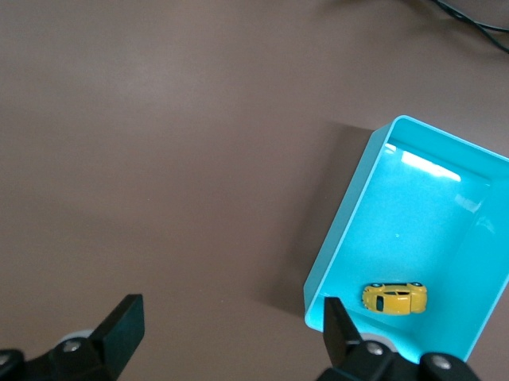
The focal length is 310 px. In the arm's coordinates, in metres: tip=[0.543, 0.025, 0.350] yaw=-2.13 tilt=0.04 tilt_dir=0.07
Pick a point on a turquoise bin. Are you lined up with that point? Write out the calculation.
Turquoise bin: at (341, 231)
Where the gripper would land: (253, 209)
Offset right in the image: about 0.127 m
Offset up in the image: about -0.020 m
Image right, in the arm's axes = (cos(yaw), sin(yaw)) = (cos(-2.13), sin(-2.13)) = (-0.531, -0.848)
Image up, in the arm's axes = (-sin(yaw), cos(yaw)) = (0.848, -0.531)
Move = offset right * image right + offset up * image up = 0.127 * (-0.531, -0.848) + (-0.020) * (0.848, -0.531) = (-0.084, -0.097) m
Goal = tip + move = (0.543, 0.025) + (-0.084, -0.097) = (0.459, -0.072) m
Length of the move = sqrt((-0.084)^2 + (-0.097)^2) = 0.128 m
Lined up (within 0.02 m)? 0.128 >= 0.02, so no
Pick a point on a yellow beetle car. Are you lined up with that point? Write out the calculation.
Yellow beetle car: at (394, 298)
Where the gripper would land: (253, 209)
Offset right in the image: about 0.229 m
Offset up in the image: about -0.145 m
Image right, in the arm's axes = (cos(yaw), sin(yaw)) = (cos(-2.13), sin(-2.13)) = (-0.531, -0.848)
Image up, in the arm's axes = (-sin(yaw), cos(yaw)) = (0.848, -0.531)
Move = offset right * image right + offset up * image up = 0.229 * (-0.531, -0.848) + (-0.145) * (0.848, -0.531) = (-0.245, -0.117) m
Goal = tip + move = (0.543, 0.025) + (-0.245, -0.117) = (0.298, -0.092) m
Length of the move = sqrt((-0.245)^2 + (-0.117)^2) = 0.272 m
Lined up (within 0.02 m)? 0.272 >= 0.02, so no
